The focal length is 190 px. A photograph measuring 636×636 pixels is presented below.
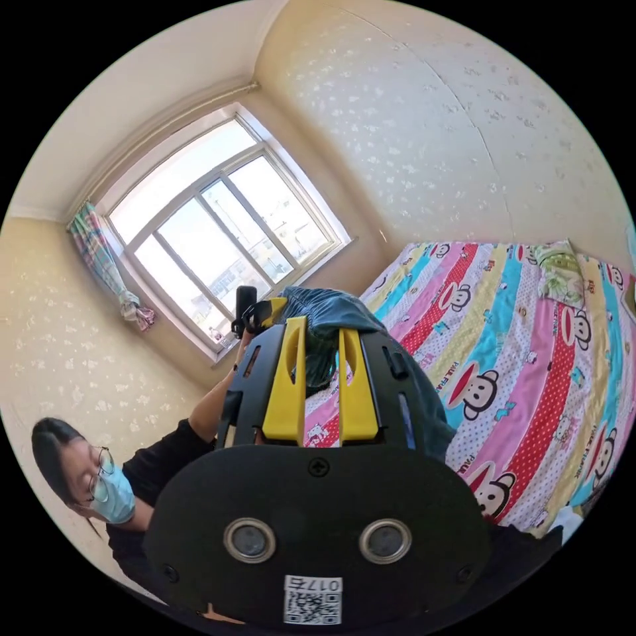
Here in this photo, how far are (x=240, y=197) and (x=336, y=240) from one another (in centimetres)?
99.2

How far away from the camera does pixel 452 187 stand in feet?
2.469

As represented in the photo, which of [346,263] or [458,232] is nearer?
[458,232]

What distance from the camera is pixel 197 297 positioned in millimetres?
1413

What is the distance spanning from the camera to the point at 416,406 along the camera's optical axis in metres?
0.064

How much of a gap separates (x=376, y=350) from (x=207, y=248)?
1.728 m

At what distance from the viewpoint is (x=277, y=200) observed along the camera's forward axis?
1.505 meters

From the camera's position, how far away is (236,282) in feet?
4.980

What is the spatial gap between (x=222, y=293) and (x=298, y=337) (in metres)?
1.628

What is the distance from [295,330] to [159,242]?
1.868 metres

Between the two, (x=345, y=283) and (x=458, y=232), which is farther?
(x=345, y=283)

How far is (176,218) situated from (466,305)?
2.151 metres

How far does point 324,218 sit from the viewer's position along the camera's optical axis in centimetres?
162.9

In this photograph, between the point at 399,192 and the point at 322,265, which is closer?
the point at 399,192

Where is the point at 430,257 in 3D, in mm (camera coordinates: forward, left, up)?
(1103, -800, 465)

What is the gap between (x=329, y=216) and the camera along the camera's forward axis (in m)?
1.569

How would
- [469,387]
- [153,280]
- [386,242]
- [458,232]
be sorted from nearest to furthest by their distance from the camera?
[469,387], [458,232], [153,280], [386,242]

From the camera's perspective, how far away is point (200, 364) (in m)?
1.396

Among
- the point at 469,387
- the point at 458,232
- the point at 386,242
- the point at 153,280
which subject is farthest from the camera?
the point at 386,242

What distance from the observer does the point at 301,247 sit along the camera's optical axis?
66.56 inches

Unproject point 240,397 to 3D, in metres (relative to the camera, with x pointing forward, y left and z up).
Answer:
(0.070, 0.031, -0.031)

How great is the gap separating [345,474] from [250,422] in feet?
0.126

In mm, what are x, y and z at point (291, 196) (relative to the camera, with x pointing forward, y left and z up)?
(1537, 238, 1228)
